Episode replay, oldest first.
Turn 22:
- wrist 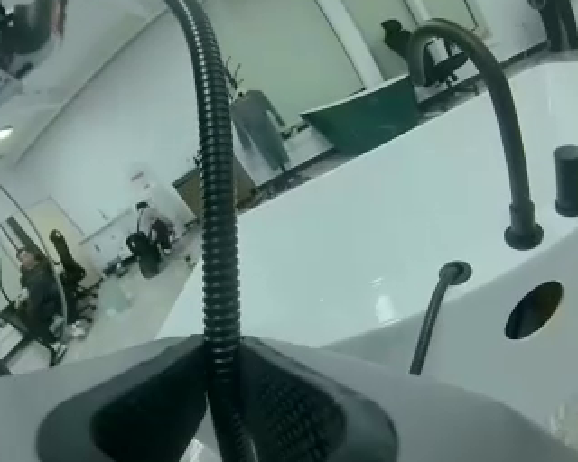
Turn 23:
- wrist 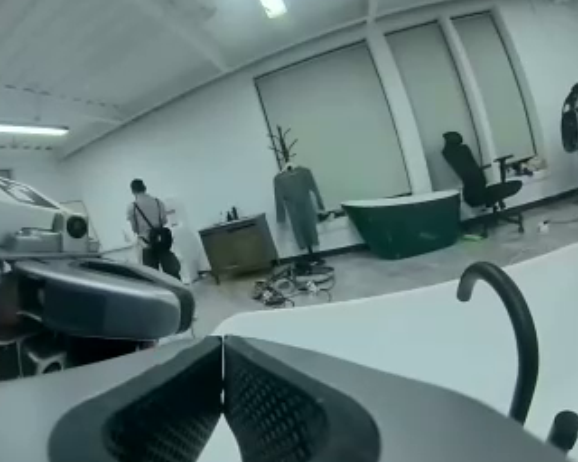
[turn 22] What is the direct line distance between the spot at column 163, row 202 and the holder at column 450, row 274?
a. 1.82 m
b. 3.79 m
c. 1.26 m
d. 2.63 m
b
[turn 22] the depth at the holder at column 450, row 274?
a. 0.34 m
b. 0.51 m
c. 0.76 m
a
